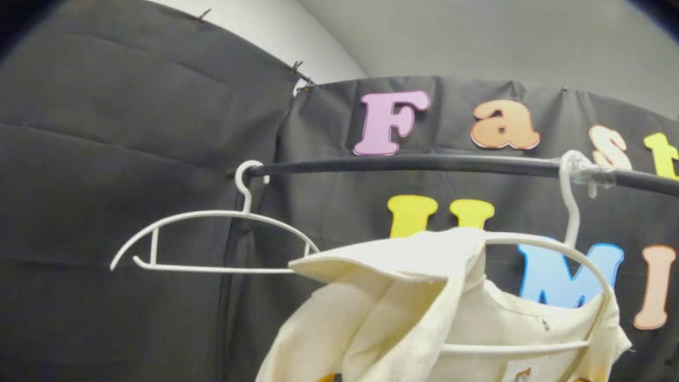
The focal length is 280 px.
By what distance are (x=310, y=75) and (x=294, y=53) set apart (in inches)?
19.01

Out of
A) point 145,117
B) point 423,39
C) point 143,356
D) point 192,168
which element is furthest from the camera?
point 423,39

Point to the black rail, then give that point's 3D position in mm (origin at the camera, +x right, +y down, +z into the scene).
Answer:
[449,166], at (133, -37, 316)

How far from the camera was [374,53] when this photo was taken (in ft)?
8.443

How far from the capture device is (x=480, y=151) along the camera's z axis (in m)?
0.881

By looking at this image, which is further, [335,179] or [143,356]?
[335,179]

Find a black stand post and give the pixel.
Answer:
(225, 328)

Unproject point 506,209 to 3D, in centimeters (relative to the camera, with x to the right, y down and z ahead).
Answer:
(53.6, 4.7, 77.0)

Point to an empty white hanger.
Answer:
[208,241]

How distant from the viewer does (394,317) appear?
0.129m

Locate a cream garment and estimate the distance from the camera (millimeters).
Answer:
[484,353], 146 millimeters

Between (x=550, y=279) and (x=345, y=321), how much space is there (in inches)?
33.58

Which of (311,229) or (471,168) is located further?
(311,229)

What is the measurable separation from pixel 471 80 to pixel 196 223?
126.5 centimetres

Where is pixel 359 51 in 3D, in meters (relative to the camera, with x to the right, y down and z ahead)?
(0.196, -1.716, 2.601)

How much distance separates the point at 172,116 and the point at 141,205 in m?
0.375

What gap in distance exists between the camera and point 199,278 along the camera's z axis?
848 mm

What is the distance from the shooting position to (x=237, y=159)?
1.080 metres

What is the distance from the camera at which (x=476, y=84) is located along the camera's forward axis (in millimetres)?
991

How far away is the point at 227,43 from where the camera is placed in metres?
1.046

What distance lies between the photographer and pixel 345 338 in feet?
0.437
